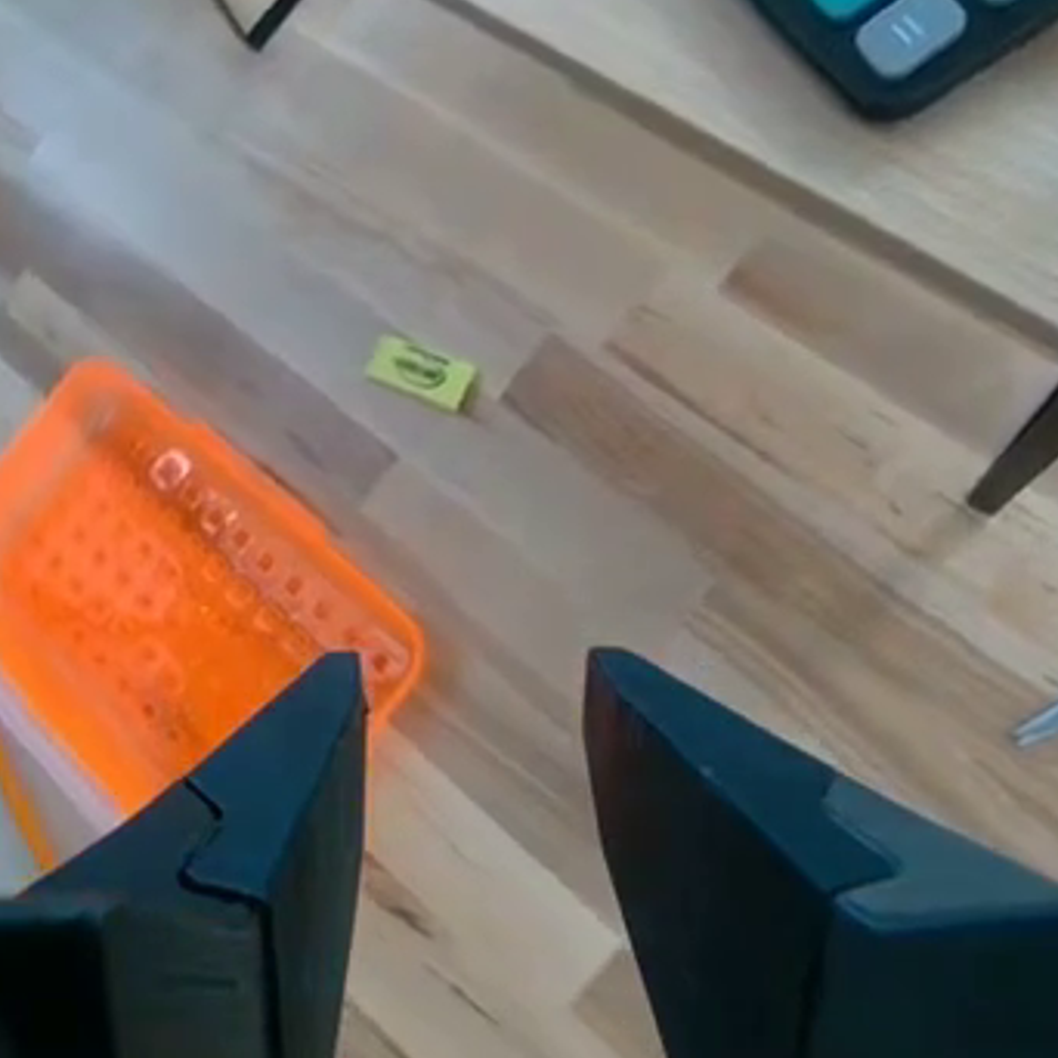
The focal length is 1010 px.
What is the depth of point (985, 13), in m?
0.24
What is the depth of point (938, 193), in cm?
25.4
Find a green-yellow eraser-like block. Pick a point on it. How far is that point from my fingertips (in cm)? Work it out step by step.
Where the fingertips would meet: at (491, 692), depth ≈ 10.9 cm
Green-yellow eraser-like block: at (419, 372), depth ≈ 44.9 cm
Ahead = object depth - fingertip depth = 44.9 - 10.9 = 34.0 cm
Right of the fingertips ≈ 0.1 cm
Down from the fingertips ≈ -8.5 cm
Distance = √(ahead² + right² + down²) = √(34.0² + 0.1² + (-8.5)²) = 35.0 cm
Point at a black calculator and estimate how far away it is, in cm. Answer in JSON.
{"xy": [901, 26], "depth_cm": 25.1}
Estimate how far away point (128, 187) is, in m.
0.52
